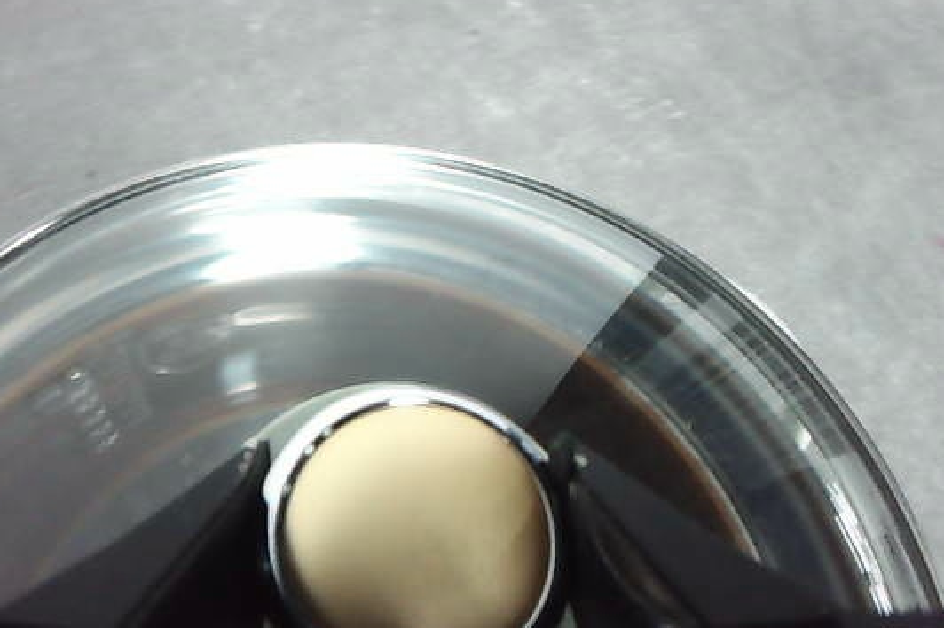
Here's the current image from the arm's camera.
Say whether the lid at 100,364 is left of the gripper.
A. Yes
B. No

A

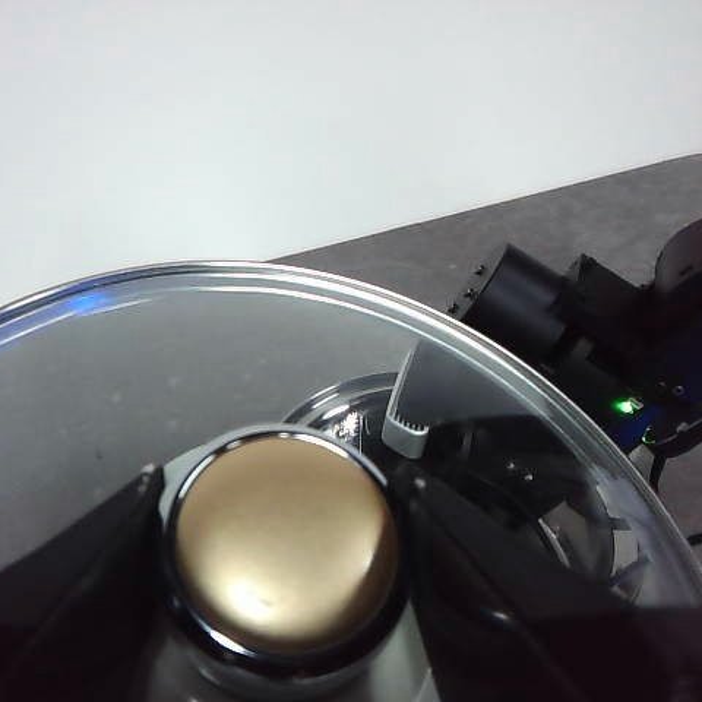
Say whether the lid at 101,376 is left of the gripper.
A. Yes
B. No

A

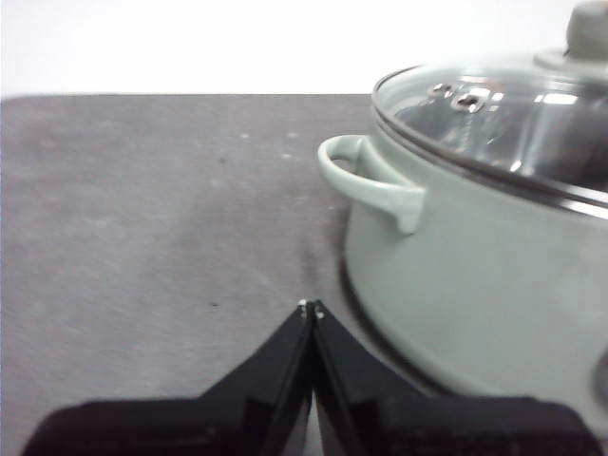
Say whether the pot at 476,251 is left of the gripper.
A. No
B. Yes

A

